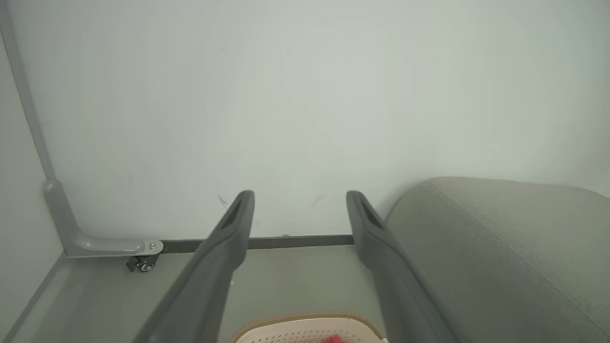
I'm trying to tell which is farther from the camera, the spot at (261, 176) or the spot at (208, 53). the spot at (261, 176)
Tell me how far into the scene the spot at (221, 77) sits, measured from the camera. 458mm
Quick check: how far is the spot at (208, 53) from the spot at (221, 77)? 48mm
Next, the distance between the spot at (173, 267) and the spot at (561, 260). 846mm
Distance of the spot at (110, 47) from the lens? 388mm
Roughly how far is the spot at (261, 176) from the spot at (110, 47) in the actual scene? 383mm
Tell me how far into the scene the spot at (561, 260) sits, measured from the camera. 405mm
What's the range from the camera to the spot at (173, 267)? 606mm
